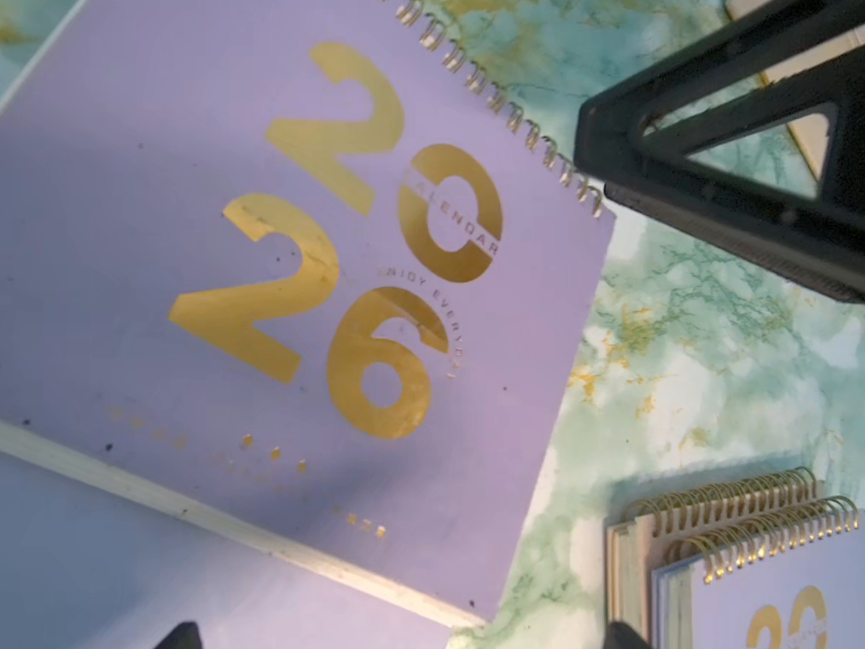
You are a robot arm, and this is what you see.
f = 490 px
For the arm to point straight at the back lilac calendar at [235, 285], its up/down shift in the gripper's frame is 6 centimetres up.
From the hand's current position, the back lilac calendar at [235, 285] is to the left.
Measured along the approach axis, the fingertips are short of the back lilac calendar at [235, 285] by 4 centimetres.
